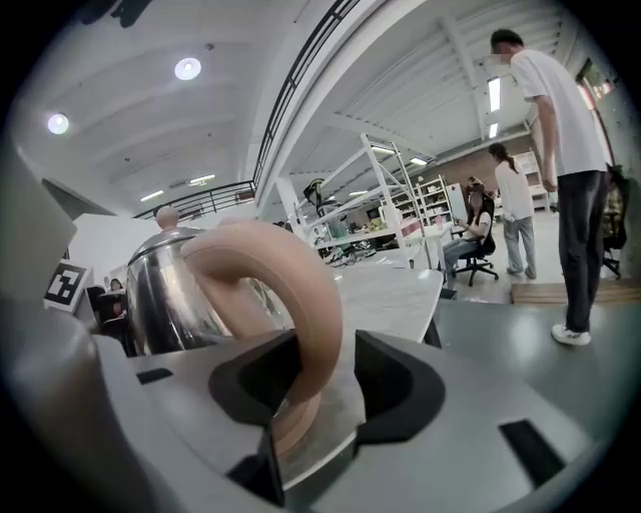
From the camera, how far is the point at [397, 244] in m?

2.43 m from the camera.

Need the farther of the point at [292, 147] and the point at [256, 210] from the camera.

The point at [256, 210] lies farther out.

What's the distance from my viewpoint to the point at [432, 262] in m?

Looks like 1.66 m.

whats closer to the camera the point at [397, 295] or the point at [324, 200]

It looks like the point at [397, 295] is nearer.

